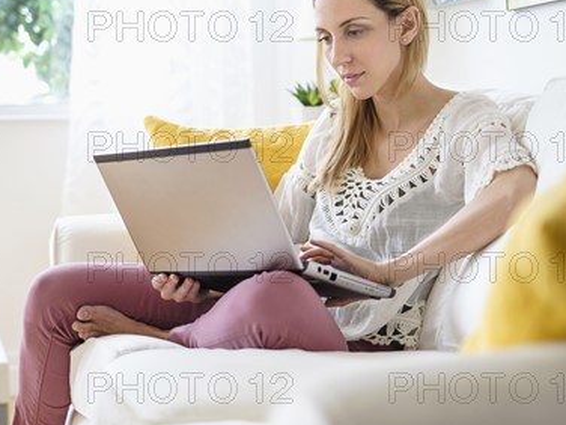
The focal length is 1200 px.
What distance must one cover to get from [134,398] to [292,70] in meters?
2.58

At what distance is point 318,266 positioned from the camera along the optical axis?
1949 mm

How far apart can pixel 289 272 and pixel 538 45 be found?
42.7 inches

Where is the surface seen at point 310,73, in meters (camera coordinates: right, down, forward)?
(0.09, -0.46, 4.00)

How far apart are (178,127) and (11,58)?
1.53 m

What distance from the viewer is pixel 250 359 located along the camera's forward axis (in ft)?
5.89

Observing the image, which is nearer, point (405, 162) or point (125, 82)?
point (405, 162)

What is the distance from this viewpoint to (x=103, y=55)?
13.2 ft

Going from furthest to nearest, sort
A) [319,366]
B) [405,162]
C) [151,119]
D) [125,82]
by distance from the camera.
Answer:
[125,82], [151,119], [405,162], [319,366]

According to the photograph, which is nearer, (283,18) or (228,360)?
(228,360)

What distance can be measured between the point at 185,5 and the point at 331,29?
1.82 meters

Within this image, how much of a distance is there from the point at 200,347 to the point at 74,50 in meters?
2.20

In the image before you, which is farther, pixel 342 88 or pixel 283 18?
pixel 283 18

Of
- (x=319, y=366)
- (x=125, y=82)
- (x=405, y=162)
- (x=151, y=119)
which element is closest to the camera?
(x=319, y=366)

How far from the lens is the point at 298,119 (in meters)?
3.71

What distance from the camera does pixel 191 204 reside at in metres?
2.00

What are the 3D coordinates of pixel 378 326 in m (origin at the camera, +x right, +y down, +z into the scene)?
(0.16, 0.20, 2.08)

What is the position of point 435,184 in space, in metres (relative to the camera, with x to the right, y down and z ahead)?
(0.27, -0.05, 2.14)

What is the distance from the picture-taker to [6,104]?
4.30 metres

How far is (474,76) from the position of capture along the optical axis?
3.14 metres

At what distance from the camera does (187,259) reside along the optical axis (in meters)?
2.10

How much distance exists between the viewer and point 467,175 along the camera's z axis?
2.09m

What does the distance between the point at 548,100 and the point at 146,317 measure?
33.8 inches
